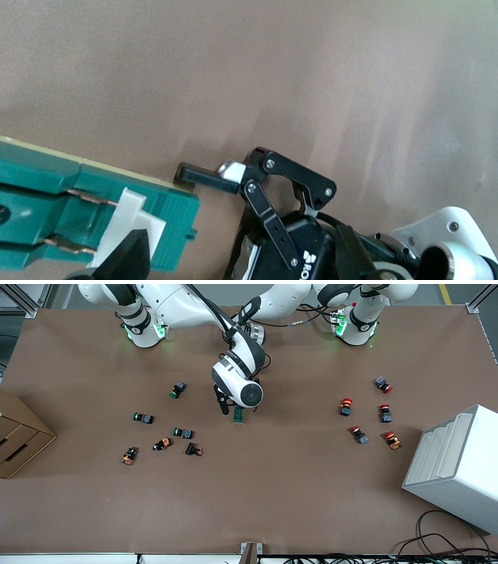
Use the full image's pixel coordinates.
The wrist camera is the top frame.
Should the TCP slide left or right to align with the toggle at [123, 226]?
left

